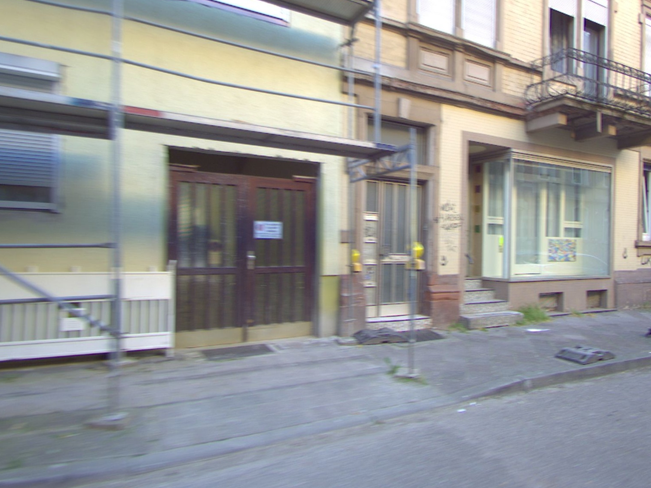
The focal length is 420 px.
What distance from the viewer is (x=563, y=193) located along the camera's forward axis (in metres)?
10.2

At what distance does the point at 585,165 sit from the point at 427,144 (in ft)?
14.5

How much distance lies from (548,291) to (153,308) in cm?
780

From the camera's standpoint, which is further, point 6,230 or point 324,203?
point 324,203

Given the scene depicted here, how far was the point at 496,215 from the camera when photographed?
8.95m

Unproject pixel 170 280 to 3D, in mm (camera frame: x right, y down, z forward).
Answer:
(-2016, 453, 5560)

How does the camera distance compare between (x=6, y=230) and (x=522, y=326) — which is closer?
(x=6, y=230)

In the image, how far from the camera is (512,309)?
7.97 m

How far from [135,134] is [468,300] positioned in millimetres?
6147

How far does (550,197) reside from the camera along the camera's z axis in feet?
32.6

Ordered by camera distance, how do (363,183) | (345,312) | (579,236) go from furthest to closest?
(579,236) > (363,183) > (345,312)

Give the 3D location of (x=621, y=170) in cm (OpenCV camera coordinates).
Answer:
(701, -166, 985)

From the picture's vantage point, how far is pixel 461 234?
299 inches

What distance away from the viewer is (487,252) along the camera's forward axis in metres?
8.83

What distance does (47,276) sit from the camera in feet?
15.9

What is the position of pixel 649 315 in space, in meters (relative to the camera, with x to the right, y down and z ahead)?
(6.76, 1.45, 8.67)

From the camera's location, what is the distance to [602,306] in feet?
30.9

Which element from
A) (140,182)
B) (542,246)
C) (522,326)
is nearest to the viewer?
(140,182)

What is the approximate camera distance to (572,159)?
894 centimetres

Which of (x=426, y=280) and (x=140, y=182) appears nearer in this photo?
(x=140, y=182)

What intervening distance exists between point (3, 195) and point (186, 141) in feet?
6.72

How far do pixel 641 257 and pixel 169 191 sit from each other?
1100 cm

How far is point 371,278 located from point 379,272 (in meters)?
0.29
